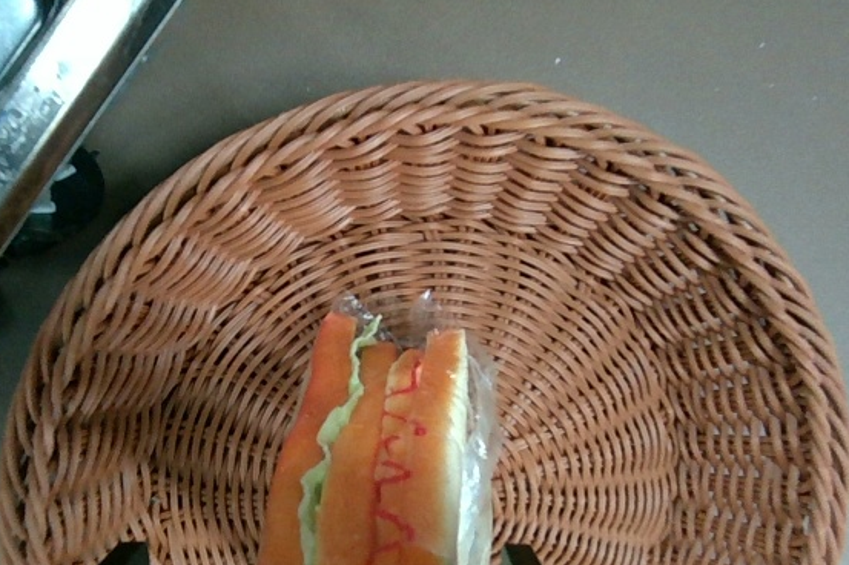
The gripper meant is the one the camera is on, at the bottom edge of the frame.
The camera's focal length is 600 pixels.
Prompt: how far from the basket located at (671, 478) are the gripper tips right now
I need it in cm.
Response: 16.5 cm.

